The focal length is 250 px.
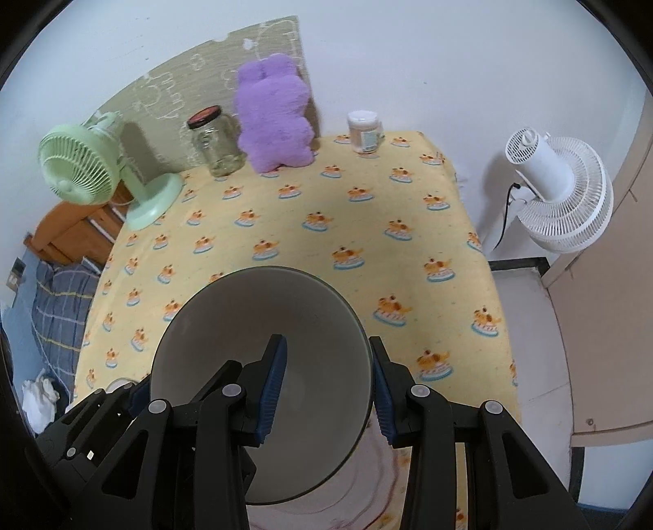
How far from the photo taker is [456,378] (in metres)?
0.223

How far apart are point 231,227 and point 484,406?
1.288ft

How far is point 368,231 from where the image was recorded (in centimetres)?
33.0

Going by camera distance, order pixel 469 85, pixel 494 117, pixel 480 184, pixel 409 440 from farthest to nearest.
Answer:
pixel 480 184 → pixel 494 117 → pixel 469 85 → pixel 409 440

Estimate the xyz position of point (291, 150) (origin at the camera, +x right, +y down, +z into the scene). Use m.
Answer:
(-0.056, -0.220, 0.388)

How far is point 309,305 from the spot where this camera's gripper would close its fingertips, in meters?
0.024

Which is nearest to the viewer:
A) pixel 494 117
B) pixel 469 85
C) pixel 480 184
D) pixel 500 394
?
pixel 500 394

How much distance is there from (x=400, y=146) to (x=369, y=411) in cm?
47.0

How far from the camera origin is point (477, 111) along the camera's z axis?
387 mm

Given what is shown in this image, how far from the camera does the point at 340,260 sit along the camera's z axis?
314mm

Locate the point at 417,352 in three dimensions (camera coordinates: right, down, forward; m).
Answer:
(0.098, 0.077, 0.245)

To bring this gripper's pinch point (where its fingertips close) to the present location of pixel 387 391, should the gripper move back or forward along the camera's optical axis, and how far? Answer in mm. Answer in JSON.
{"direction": "back", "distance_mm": 47}

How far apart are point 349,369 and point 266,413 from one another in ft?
0.152

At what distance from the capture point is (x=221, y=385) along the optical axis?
0.379ft

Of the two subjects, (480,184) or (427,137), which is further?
(480,184)

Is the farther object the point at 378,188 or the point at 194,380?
the point at 378,188

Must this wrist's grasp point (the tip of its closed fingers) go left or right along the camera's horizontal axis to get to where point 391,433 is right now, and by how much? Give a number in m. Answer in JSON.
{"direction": "right", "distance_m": 0.021}

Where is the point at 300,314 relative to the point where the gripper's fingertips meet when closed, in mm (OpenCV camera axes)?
(-14, -17, 7)

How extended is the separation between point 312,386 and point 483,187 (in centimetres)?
71.7

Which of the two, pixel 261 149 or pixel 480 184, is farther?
pixel 480 184

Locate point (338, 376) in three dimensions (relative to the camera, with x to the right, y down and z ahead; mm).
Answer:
(7, 47, 115)

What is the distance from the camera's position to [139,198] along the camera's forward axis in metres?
0.437

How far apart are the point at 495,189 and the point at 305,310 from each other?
735 millimetres

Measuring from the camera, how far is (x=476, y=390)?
212mm

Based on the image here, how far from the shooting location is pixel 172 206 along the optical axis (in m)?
0.446

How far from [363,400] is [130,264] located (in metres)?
0.499

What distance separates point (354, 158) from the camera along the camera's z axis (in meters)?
0.415
